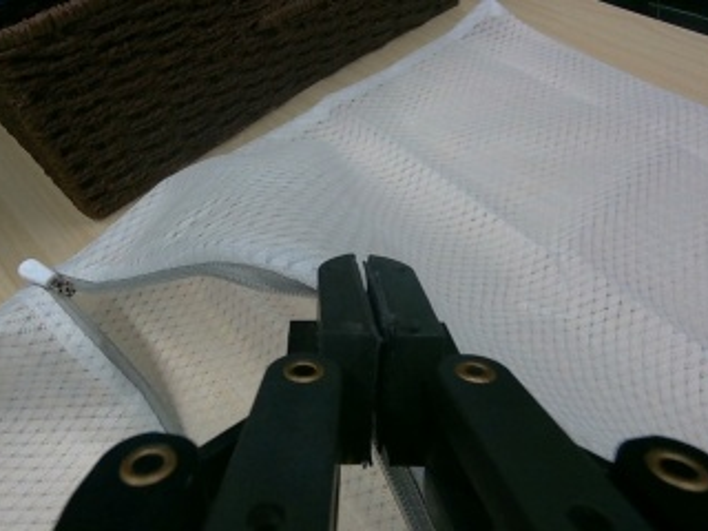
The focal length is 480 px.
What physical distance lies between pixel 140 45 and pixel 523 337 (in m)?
0.253

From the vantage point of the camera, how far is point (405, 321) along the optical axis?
8.4 cm

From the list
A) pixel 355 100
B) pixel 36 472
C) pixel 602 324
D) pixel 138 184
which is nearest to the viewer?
pixel 36 472

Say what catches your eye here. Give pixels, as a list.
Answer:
- mesh bag [563, 211]

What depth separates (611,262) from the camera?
0.275m

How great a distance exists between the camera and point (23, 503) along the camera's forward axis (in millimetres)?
197

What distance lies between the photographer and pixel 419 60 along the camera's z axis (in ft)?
1.256

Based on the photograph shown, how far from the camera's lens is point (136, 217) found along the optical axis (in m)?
0.261

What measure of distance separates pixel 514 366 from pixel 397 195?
122 mm

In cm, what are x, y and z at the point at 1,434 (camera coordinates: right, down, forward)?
(-16.5, 7.9, 21.3)

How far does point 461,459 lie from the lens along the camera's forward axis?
0.207 feet

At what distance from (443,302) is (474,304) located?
0.64 inches

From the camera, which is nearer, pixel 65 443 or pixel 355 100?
pixel 65 443

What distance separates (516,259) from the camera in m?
0.275

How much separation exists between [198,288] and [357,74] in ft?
0.724

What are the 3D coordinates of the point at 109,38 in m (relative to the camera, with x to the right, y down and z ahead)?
(-0.125, -0.116, 0.236)

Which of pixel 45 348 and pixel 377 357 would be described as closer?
pixel 377 357

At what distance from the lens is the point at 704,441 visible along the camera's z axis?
22.1 centimetres
